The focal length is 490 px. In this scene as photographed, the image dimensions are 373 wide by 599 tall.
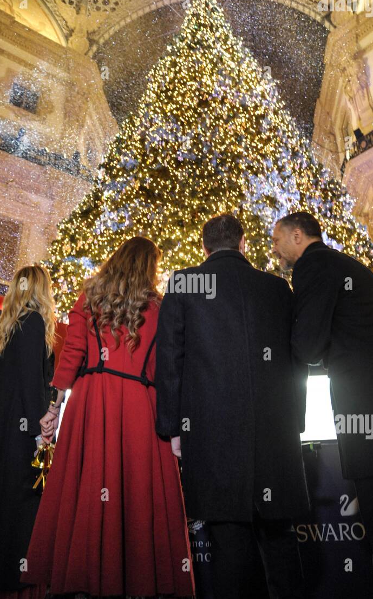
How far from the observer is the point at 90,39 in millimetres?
9965

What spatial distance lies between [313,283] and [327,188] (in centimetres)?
548

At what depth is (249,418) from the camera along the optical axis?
5.75 ft

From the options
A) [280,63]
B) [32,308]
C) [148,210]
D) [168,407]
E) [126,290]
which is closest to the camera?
[168,407]

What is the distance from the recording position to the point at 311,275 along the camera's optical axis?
2.01 m

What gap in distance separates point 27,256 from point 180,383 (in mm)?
8112

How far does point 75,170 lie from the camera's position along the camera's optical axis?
9.82 meters

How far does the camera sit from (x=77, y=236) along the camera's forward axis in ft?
21.5

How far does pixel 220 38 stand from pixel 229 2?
135 inches

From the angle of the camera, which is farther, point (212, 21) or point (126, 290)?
point (212, 21)

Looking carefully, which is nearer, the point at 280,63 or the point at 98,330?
the point at 98,330

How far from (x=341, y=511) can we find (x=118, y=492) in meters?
1.26

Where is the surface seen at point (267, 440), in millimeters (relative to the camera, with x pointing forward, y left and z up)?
(1742, -290, -507)

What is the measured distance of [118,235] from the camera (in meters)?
6.41

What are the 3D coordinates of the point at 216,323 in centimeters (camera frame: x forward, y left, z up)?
(193, -12, -10)

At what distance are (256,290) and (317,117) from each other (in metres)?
8.21

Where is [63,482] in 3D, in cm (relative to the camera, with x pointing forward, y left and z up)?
(192, 49, -73)

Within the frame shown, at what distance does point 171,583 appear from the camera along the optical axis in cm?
182

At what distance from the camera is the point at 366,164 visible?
28.1 feet

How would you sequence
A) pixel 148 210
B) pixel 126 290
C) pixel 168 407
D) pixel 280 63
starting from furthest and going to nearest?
pixel 280 63, pixel 148 210, pixel 126 290, pixel 168 407

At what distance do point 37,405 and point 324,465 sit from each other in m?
1.55

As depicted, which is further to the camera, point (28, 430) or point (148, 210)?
point (148, 210)

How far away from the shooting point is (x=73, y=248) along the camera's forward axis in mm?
6584
